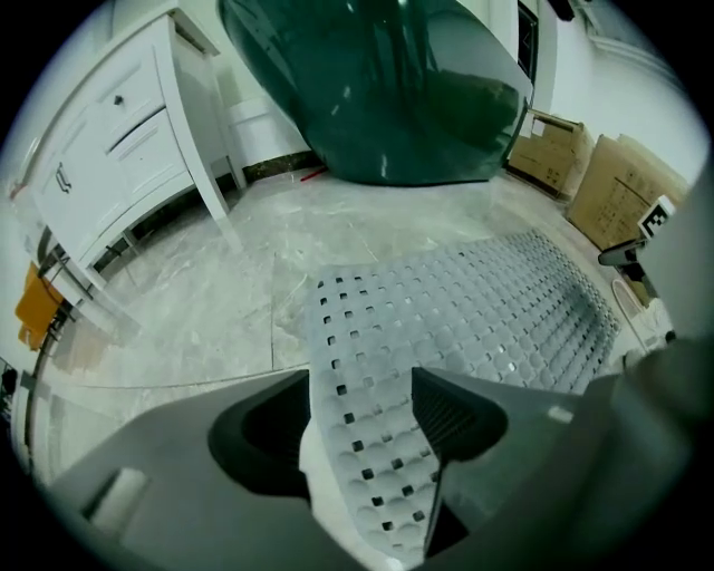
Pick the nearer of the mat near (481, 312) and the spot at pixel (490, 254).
the mat near (481, 312)
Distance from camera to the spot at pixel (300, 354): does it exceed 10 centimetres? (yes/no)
yes
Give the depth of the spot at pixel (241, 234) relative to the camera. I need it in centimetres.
~37.2 centimetres
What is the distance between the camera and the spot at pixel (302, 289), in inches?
~9.7 inches
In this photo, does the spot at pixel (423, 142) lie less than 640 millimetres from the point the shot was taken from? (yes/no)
yes
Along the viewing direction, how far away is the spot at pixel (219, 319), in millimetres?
~218 millimetres
